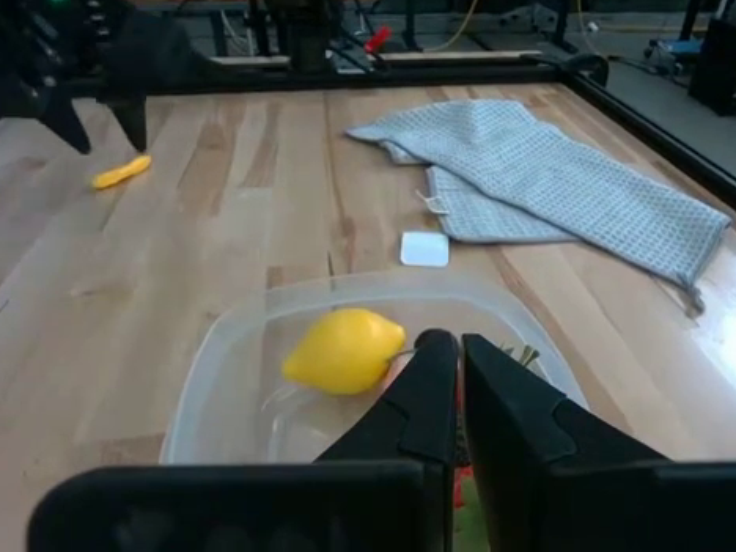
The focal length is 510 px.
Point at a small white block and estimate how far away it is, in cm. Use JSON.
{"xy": [425, 244], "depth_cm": 39.9}
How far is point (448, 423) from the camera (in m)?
0.07
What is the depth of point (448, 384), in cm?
8.0
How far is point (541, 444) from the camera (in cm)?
6.2
